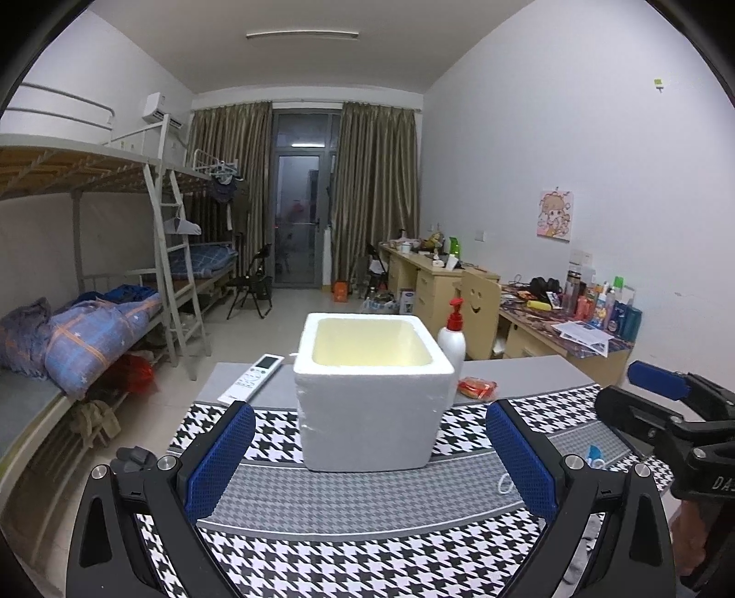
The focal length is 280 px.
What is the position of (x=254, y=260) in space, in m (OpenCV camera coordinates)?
(-1.154, -0.604, 2.627)

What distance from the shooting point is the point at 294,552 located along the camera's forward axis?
0.709 feet

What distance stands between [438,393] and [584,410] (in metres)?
0.43

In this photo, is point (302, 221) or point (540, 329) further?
point (302, 221)

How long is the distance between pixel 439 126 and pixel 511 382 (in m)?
3.40

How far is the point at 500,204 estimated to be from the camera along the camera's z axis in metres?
1.92

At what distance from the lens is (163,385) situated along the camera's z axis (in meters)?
1.54

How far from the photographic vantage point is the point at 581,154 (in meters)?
1.04

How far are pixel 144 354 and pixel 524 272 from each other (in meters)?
2.78

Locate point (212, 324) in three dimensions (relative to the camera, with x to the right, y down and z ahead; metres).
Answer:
(-1.590, 0.045, 2.563)

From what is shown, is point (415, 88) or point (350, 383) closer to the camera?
point (350, 383)

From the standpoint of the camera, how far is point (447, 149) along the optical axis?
2713 mm

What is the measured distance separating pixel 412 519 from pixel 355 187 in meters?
3.81

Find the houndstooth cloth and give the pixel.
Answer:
(368,542)

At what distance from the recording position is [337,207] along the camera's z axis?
11.658 feet

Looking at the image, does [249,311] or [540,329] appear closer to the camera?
[540,329]

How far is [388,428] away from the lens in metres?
0.31

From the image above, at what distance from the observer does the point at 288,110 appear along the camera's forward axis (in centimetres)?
302.4
